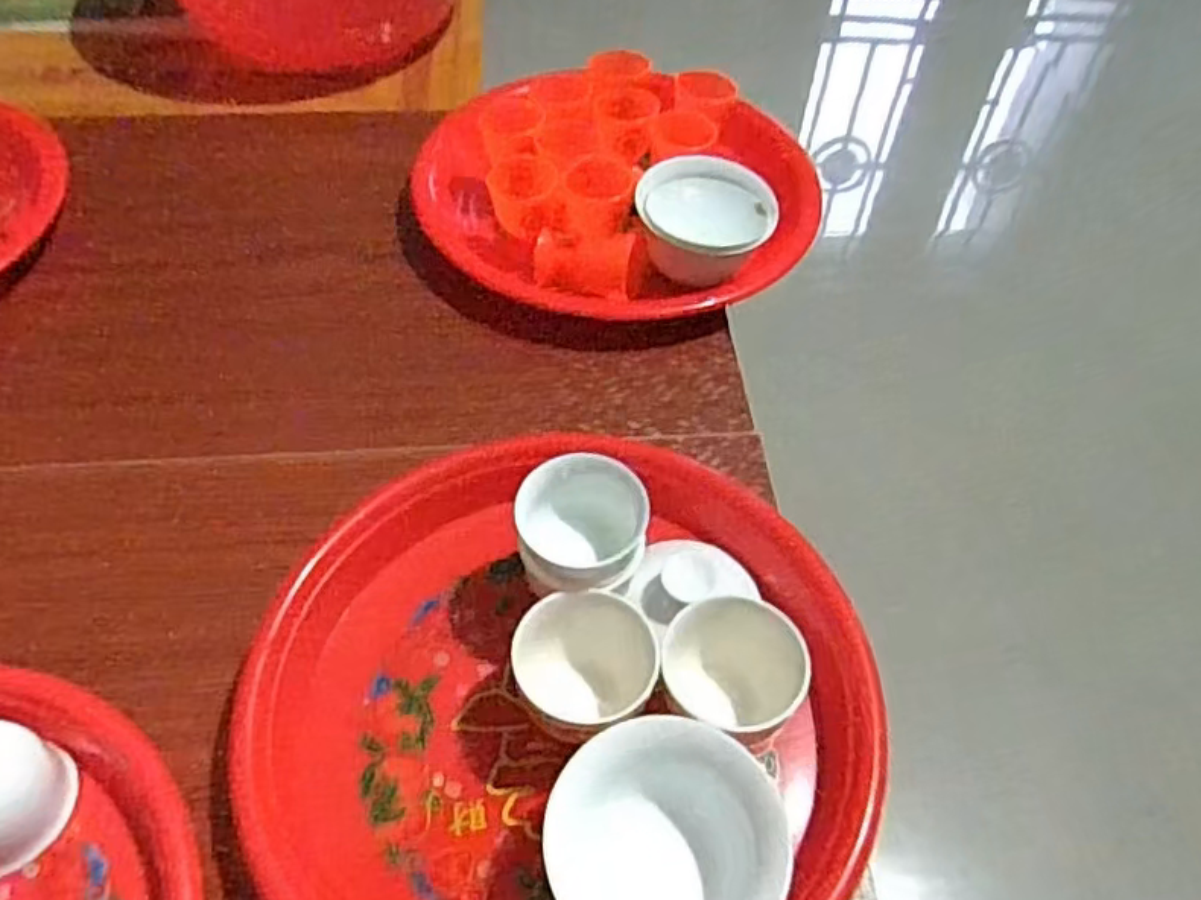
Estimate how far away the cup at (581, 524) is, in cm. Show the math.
Edge pixels: (581, 452), (581, 590)
Actual size: about 6.0 cm
Size in pixels = 590 - 452 = 138 px
Focal length: about 900 px
Depth = focal length * actual size / size in pixels = 900 * 6.0 / 138 = 39.1 cm
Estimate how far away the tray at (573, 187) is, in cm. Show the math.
Edge pixels: (409, 190), (823, 192)
Actual size: about 26.1 cm
Size in pixels = sqrt((823 - 409)^2 + (192 - 190)^2) = 414 px
Depth = focal length * actual size / size in pixels = 900 * 26.1 / 414 = 56.7 cm
